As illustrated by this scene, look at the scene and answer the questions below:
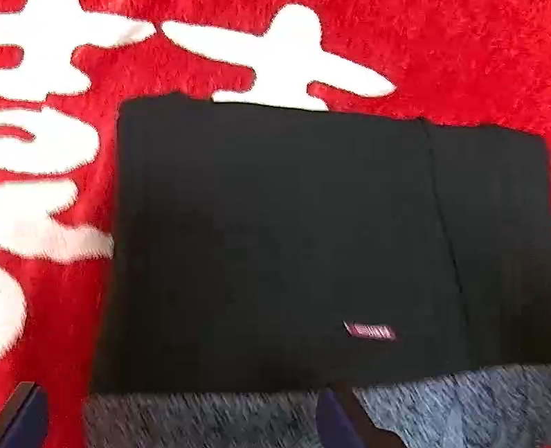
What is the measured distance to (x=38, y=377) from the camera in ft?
0.538

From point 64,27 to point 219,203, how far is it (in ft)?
0.603

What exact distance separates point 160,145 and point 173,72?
85 millimetres

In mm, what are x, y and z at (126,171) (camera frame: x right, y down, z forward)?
(-84, -31, 233)

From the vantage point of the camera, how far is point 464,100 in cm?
35.5

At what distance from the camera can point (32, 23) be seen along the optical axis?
25.6 centimetres

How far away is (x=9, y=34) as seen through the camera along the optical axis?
0.257 metres

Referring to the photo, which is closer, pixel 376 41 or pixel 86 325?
pixel 86 325

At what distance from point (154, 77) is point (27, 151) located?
0.350ft

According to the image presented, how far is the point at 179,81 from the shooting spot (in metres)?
0.301

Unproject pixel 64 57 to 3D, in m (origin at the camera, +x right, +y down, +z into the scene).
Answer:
(-0.149, -0.129, 0.274)

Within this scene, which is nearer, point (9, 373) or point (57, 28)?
point (9, 373)

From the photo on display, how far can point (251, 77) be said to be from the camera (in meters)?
0.314

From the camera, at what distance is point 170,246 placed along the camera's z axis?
0.209 metres

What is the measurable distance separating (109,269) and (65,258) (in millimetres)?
26

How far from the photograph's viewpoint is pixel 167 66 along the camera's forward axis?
29.5 centimetres

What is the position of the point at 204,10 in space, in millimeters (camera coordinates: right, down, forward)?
(-43, -154, 280)

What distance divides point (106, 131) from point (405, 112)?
0.242 meters

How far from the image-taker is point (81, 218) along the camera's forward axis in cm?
22.2

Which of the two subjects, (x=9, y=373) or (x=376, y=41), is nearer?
(x=9, y=373)

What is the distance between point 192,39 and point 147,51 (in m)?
0.034
